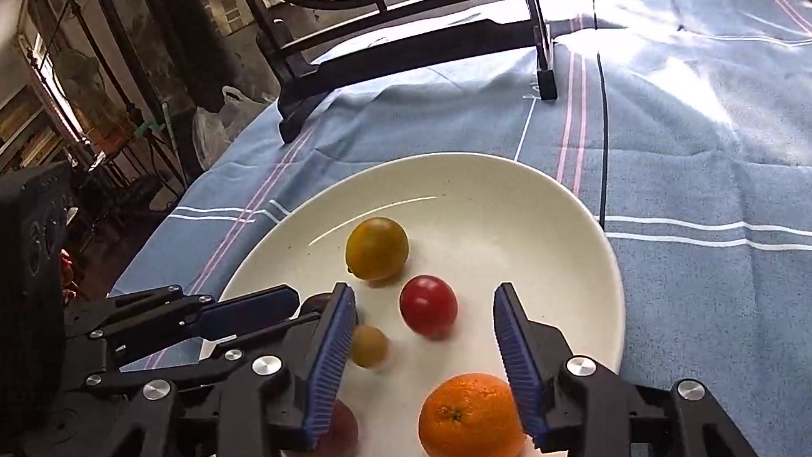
Where in the image can you see the blue striped cloth?
(735, 208)

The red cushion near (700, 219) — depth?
Not in view

Find an orange and give the pixel.
(472, 424)

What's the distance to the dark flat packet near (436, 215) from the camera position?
Can't see any dark flat packet

Could you tell me whether the red fruit near (429, 306) would fit into a gap 0.07 m wide? (yes/no)
Yes

